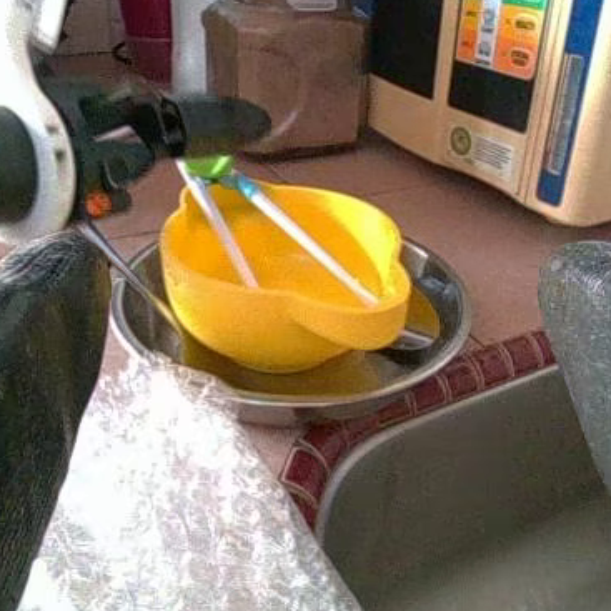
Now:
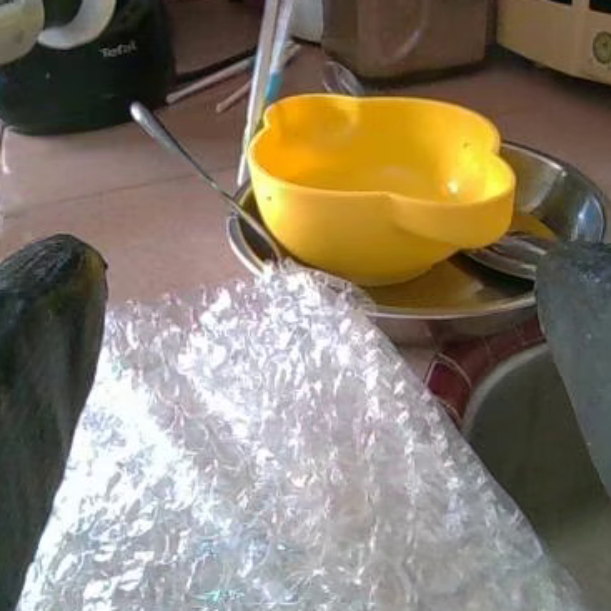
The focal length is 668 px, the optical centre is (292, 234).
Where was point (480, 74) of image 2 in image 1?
[353, 153]
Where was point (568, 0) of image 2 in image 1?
[430, 96]
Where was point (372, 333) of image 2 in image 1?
[231, 430]
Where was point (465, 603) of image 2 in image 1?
out of view
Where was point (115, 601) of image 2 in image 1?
out of view
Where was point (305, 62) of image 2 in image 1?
hidden
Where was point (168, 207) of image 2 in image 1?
hidden
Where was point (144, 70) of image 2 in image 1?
hidden
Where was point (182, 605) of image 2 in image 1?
out of view
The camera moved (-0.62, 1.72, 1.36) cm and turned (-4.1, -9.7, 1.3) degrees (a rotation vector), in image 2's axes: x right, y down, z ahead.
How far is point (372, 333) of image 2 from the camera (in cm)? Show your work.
In image 1: (231, 430)
Lens distortion: small
With the camera's turn undone = (231, 430) rotated by (4.1, 9.7, -1.3) degrees = (348, 379)
Parallax in y = 379 - 333 = 46 px
Pixels from centre = 379 - 234 = 145 px
Depth = (focal length * move down - pixels from centre * move ahead) / parallax = (668 * 1.72 - 145 * 1.36) / 46 = (1148.96 - 197.2) / 46 = 951.76 / 46 = 20.7 cm
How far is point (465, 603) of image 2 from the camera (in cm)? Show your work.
In image 1: out of view, so can't triangulate
Depth ≈ 13.5 cm
